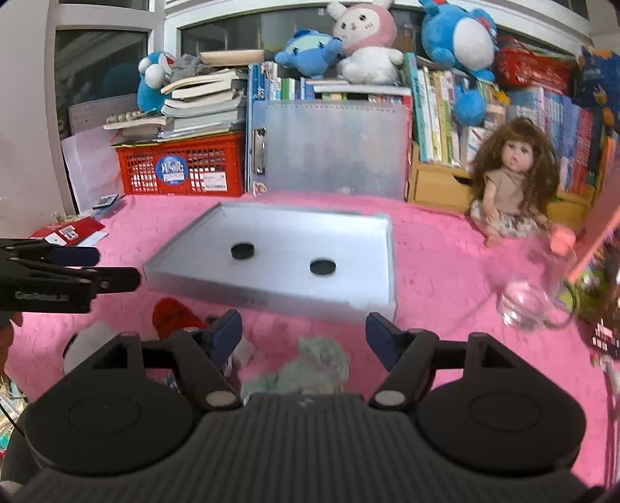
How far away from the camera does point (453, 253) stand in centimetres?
41.0

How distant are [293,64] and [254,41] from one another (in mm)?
334

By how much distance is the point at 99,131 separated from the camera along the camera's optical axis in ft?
1.848

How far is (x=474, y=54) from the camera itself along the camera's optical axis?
45.3 centimetres

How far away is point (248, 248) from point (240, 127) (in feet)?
1.040

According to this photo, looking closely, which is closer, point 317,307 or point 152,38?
point 317,307

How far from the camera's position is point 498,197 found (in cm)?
44.7

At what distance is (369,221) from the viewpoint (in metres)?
0.458

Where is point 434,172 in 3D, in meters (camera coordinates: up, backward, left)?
(0.156, -0.547, -0.266)

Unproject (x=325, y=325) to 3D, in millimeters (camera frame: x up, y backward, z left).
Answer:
(-80, -285, -19)

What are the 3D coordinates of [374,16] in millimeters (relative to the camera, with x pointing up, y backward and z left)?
(526, -488, -153)

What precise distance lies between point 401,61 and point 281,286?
21.12 inches

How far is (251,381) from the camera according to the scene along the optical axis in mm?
178

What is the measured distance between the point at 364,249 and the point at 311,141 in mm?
274

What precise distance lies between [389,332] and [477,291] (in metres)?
0.292

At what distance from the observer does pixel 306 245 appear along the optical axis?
424 mm

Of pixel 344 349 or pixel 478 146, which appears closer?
pixel 344 349

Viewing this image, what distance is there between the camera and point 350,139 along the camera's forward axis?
548 millimetres

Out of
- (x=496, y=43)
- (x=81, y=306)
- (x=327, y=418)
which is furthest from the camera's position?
(x=496, y=43)

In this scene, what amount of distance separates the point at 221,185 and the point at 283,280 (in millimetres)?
373

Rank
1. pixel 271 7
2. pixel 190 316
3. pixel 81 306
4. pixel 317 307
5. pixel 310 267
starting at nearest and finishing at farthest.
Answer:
pixel 81 306
pixel 190 316
pixel 317 307
pixel 310 267
pixel 271 7

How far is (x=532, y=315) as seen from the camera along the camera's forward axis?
0.822ft
